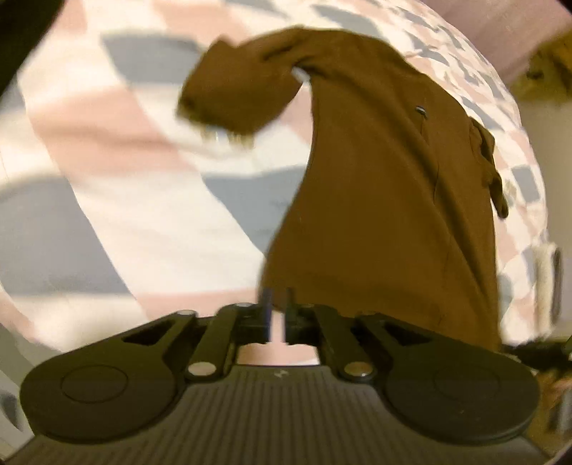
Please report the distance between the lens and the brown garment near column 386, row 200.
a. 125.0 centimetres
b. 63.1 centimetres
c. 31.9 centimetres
c
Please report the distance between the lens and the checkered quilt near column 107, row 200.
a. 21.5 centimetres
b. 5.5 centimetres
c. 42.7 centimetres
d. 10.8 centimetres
a
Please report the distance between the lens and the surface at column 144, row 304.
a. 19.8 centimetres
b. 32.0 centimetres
a
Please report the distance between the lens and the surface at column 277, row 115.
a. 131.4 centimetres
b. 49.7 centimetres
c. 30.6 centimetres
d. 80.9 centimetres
c
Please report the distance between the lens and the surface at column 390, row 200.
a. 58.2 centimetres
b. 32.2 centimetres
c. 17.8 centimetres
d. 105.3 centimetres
b
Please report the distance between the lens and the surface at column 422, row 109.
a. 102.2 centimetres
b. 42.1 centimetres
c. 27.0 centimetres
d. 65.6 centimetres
b
